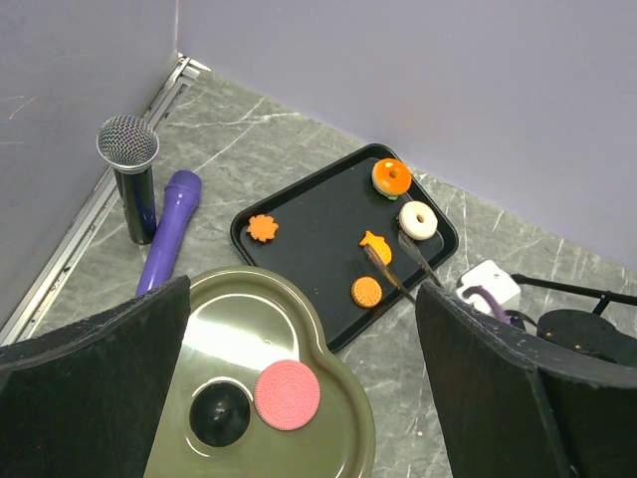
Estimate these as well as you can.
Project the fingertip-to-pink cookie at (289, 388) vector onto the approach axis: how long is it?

0.9 centimeters

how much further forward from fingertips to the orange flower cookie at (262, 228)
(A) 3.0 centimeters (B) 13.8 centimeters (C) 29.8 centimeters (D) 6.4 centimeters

C

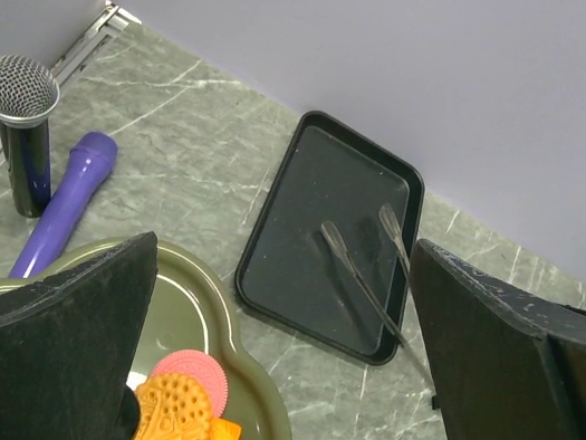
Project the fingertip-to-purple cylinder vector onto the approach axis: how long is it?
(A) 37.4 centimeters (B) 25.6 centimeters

B

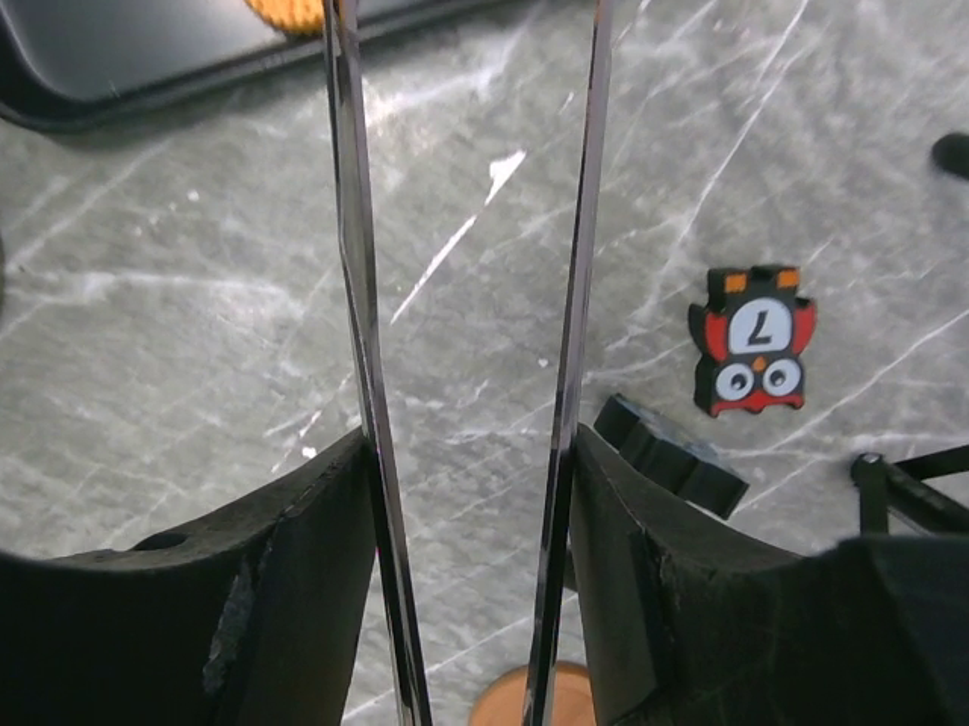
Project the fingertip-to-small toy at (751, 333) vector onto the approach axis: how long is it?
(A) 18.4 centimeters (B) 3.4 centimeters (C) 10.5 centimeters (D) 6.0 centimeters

C

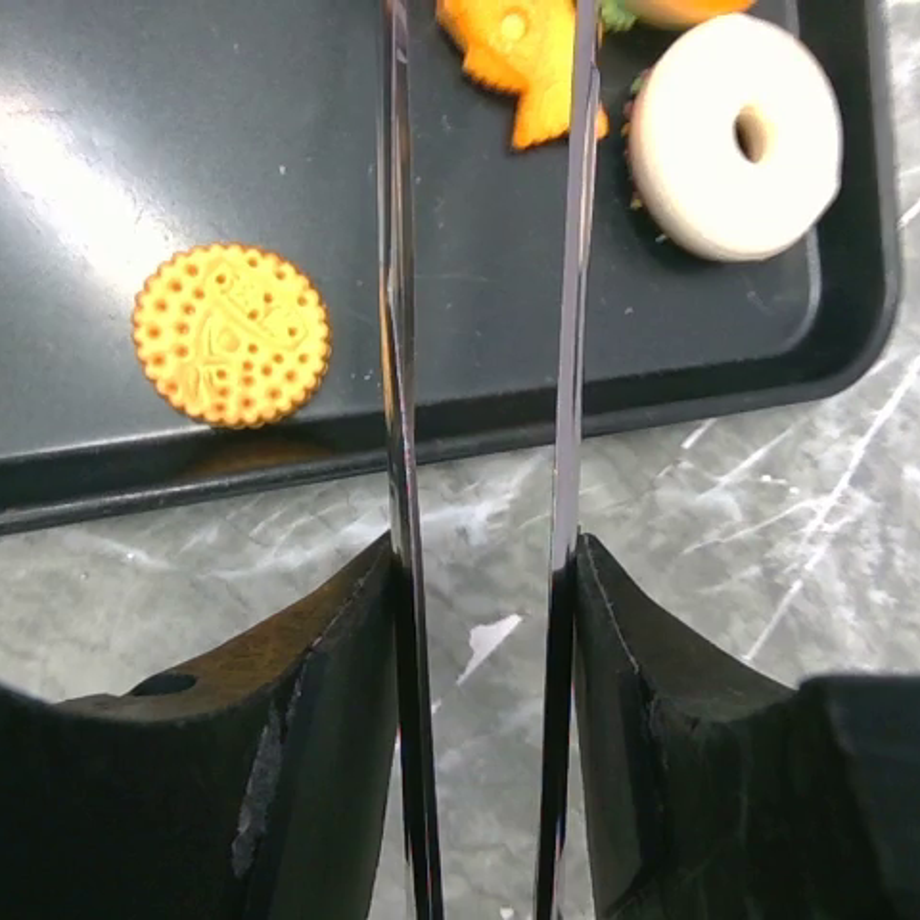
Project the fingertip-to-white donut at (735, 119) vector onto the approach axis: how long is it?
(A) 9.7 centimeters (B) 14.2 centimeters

B

